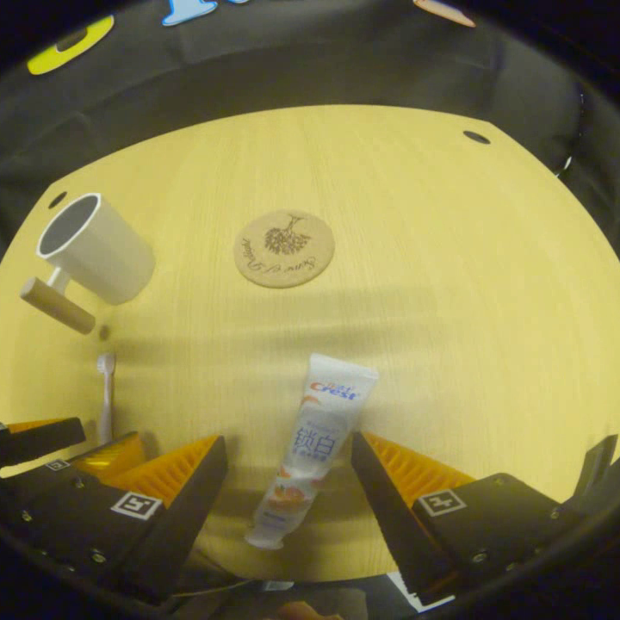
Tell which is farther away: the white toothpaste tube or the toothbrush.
The toothbrush.

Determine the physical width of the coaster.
About 9.2 centimeters.

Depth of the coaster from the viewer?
About 24.2 centimeters.

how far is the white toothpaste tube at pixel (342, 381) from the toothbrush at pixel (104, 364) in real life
About 21.3 centimeters.

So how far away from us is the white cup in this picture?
About 17.1 centimeters.

